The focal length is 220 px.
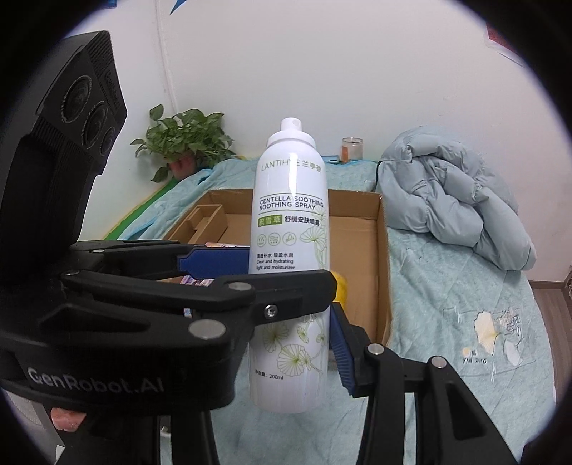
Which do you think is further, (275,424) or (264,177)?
(275,424)

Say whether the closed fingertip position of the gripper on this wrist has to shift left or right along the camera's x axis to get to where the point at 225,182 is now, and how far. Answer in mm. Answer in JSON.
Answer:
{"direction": "left", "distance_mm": 241}

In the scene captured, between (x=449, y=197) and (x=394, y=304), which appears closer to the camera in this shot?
(x=394, y=304)

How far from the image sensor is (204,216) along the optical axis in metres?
0.543

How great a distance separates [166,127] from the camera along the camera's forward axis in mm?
789

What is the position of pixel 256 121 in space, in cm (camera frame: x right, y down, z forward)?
(-13.9, -59.2, 90.6)

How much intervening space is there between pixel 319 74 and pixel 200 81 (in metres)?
0.581

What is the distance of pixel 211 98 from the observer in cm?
86.0

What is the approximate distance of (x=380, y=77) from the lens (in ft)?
2.086

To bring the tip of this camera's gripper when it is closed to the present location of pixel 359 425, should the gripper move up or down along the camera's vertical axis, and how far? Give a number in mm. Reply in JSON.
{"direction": "down", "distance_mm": 186}

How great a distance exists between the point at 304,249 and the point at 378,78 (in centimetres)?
94.9

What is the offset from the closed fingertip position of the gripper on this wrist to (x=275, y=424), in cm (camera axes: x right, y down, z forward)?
(-1.5, 19.0, 8.7)

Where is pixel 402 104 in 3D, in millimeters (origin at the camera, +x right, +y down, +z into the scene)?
(490, -600, 685)

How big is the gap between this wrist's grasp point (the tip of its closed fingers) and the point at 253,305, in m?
0.066

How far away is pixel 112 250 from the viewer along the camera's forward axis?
3.25 inches

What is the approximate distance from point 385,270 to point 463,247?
281mm

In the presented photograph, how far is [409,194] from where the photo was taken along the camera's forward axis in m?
0.436

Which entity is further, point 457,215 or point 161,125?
point 161,125

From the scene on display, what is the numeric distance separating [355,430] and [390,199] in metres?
0.455

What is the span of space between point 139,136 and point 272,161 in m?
1.068

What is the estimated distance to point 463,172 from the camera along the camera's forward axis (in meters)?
0.361

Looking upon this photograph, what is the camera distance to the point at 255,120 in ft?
2.960

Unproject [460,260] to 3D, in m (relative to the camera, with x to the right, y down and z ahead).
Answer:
(0.376, 0.028, 0.366)

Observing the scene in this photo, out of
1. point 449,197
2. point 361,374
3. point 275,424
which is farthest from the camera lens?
point 449,197

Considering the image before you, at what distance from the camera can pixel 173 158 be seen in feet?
2.822

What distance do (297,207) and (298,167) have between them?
25 millimetres

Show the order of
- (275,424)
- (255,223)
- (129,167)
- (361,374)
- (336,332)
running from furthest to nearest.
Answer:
(129,167)
(275,424)
(255,223)
(336,332)
(361,374)
